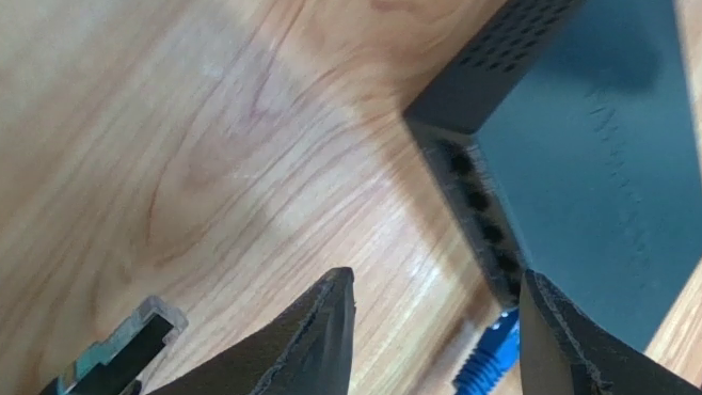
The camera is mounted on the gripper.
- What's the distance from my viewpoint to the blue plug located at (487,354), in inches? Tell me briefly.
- About 8.4 inches.
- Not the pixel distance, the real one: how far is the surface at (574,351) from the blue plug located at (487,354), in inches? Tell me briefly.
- 4.8 inches or so.
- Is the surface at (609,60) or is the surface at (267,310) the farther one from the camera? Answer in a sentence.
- The surface at (609,60) is further away.
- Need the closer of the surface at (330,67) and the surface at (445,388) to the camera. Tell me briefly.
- Looks like the surface at (330,67).
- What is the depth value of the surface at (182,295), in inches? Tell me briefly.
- About 6.1 inches.
